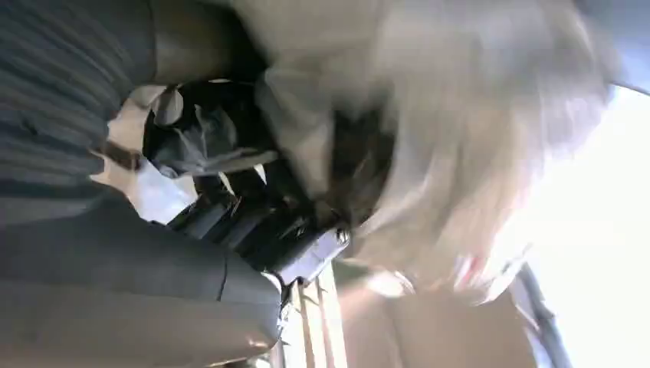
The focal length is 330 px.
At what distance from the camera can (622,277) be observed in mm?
1596

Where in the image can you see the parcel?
(428, 115)
